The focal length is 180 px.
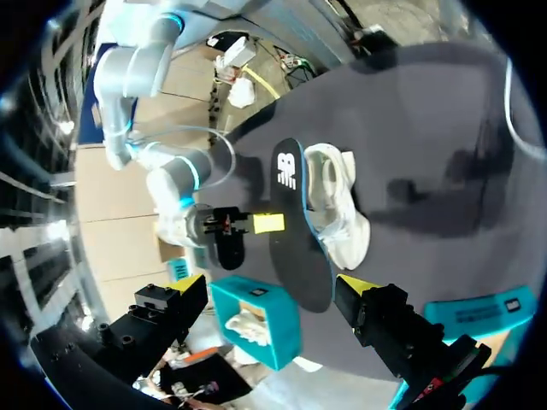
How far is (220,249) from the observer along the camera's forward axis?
29.2cm

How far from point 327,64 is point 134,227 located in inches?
90.37

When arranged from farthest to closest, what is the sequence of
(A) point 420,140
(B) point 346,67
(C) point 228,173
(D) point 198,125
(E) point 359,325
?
(D) point 198,125, (C) point 228,173, (B) point 346,67, (A) point 420,140, (E) point 359,325

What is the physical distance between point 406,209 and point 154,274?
2.456m

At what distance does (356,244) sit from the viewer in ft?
1.147

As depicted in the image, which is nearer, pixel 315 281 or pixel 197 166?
pixel 315 281

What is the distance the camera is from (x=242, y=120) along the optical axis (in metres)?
1.897

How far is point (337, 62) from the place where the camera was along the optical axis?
2.005 feet

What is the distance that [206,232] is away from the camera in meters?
0.257

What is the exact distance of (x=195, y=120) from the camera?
2131 mm

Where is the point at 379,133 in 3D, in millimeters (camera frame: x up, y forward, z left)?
(175, 337, -247)

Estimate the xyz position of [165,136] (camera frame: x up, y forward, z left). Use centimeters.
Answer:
(89.9, 180.8, 130.7)

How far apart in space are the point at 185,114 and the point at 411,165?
8.347 feet

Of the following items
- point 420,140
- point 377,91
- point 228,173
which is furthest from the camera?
point 228,173

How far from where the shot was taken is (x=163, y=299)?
61 mm

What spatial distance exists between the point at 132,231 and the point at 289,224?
7.038ft

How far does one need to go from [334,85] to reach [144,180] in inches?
82.74

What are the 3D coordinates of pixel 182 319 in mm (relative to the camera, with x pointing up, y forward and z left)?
(-55, 70, 45)

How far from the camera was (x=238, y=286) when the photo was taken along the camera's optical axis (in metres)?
0.637

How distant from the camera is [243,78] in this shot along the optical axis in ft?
5.324

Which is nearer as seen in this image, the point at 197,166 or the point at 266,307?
the point at 197,166

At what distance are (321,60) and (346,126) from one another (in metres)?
0.533

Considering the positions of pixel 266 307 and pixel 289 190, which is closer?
pixel 289 190
